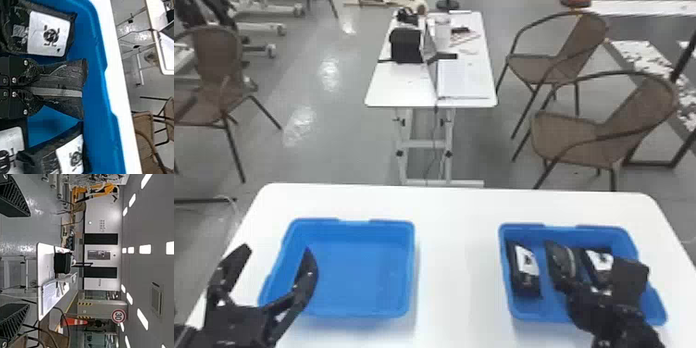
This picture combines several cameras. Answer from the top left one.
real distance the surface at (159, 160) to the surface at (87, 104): 0.78 metres
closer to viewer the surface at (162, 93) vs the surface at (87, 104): The surface at (87, 104)
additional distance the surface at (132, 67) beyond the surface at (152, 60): 0.82 metres
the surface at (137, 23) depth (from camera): 2.56 metres
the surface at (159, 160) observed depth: 0.84 metres
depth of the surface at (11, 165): 0.17 metres
